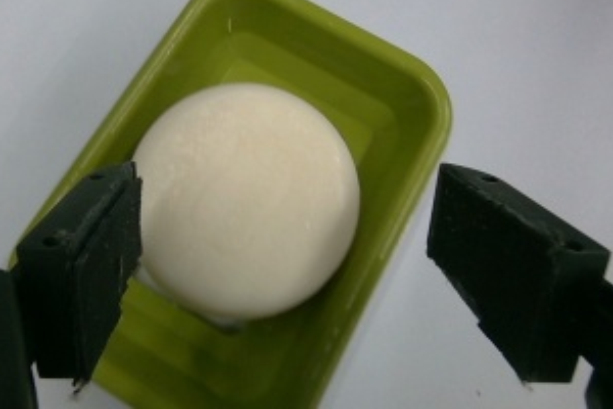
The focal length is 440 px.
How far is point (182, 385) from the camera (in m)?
0.131
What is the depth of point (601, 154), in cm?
17.5
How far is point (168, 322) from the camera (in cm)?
14.5
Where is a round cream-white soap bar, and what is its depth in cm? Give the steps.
Position in the image: (246, 168)
Opposite edges: (240, 85), (258, 316)
Span in pixels = √((258 − 240)² + (316 − 85)²) = 232 px
Physical span ≈ 6.6 cm
Distance = focal length × physical span / span in pixels = 440 × 6.6 / 232 = 12.5 cm
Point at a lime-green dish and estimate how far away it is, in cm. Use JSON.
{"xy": [252, 35], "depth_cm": 16.4}
